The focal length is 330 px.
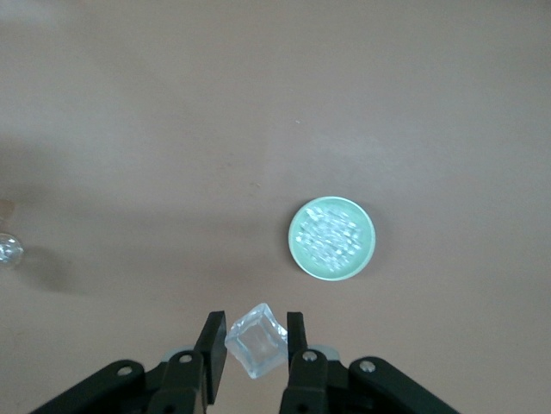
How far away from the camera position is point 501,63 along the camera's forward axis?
1.796 ft

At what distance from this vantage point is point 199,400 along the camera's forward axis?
0.094 m

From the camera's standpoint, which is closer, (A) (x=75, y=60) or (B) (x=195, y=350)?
(B) (x=195, y=350)

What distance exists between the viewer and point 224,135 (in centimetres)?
58.4

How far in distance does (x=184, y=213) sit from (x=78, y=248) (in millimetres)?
213

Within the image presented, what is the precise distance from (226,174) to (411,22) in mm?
404

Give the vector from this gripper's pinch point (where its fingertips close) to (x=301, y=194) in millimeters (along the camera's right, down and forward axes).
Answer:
(53, -84, 418)

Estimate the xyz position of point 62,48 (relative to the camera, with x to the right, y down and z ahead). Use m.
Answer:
(-0.386, -0.286, 0.592)

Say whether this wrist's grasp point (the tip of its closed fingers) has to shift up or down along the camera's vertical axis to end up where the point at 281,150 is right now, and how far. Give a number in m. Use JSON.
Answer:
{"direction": "up", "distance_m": 0.160}

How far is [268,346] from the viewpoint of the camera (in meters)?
0.160

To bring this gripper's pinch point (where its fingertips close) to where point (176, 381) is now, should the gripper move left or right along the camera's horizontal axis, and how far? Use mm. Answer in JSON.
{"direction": "left", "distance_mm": 20}

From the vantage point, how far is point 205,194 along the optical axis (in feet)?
1.943

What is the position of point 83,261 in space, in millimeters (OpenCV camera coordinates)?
(-359, 99, 614)

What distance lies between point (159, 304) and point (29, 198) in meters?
0.312

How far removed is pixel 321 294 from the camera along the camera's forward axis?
590mm

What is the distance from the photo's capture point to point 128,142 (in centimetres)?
59.5

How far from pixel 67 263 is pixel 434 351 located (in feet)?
2.250

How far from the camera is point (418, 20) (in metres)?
0.552

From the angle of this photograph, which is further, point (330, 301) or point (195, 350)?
point (330, 301)

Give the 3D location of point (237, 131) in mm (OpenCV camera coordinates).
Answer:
(-70, -134, 582)

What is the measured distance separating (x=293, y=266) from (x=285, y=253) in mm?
27

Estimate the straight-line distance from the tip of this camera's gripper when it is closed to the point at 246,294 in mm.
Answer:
447

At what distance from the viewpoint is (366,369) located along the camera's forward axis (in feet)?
0.347

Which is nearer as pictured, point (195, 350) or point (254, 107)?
point (195, 350)

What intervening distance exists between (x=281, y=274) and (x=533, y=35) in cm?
57.7
